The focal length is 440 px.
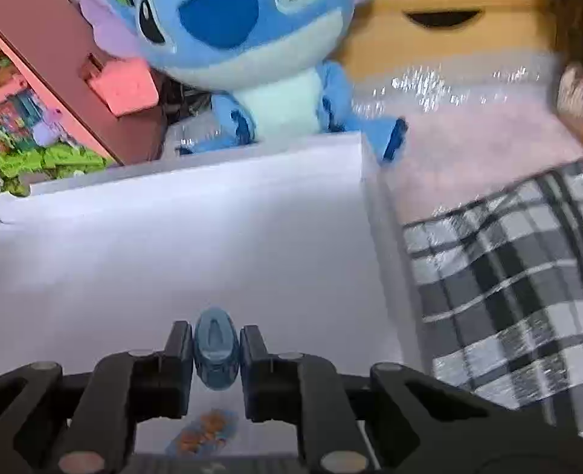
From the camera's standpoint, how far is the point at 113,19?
296 millimetres

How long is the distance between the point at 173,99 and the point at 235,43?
165 mm

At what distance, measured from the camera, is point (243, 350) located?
0.372ft

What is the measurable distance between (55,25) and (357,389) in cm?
31.9

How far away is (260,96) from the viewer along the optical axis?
11.16 inches

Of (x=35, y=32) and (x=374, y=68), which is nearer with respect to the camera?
(x=35, y=32)

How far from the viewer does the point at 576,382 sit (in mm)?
164

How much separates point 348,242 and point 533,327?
11.5 cm

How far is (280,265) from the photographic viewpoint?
0.251m

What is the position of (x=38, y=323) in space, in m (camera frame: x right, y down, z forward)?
(-0.152, 0.054, 0.239)

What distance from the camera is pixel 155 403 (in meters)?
0.086

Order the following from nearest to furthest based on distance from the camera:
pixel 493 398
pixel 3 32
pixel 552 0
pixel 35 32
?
pixel 493 398 < pixel 3 32 < pixel 35 32 < pixel 552 0

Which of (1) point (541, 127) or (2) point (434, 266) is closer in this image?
(2) point (434, 266)

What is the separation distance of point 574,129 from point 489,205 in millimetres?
135

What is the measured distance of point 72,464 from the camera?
2.02 inches

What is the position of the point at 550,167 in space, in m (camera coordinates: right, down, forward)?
(0.190, -0.047, 0.285)

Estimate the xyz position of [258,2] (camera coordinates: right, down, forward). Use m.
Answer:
(-0.014, -0.129, 0.224)

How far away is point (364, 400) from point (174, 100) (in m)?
0.359

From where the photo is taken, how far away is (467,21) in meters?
0.341

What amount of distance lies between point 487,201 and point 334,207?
97mm

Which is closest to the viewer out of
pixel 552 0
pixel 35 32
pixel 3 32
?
pixel 3 32

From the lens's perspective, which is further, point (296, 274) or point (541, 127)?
point (541, 127)

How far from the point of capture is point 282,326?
0.732 ft
